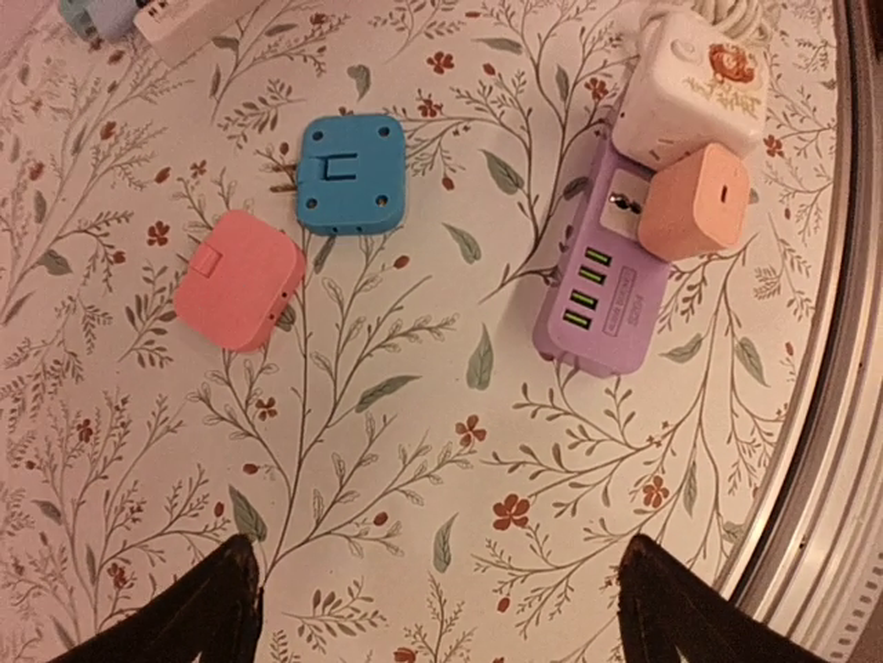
Q: If the pink adapter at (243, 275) and the white cube socket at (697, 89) swapped places, which way would the white cube socket have to move across the image, right or left?
A: Left
Q: If the white cube socket and the white power strip were packed into a tray keeping their left-to-right order from the photo, which end would the white power strip go in, left or right?
A: Left
Q: If the image centre were the origin and the x-axis pointed right, would the pink adapter's x value be negative or positive?
A: Negative
Q: Swinging the camera to the right, is the white power strip lost from view later or earlier than the middle of the current shot?
A: Earlier
Q: Reading the image from its top edge downward, does the white cube socket come before the pink adapter?
A: Yes
Q: Suppose a person claims the white power strip is farther from the lens than the white cube socket. Is that person right or wrong?
A: Right
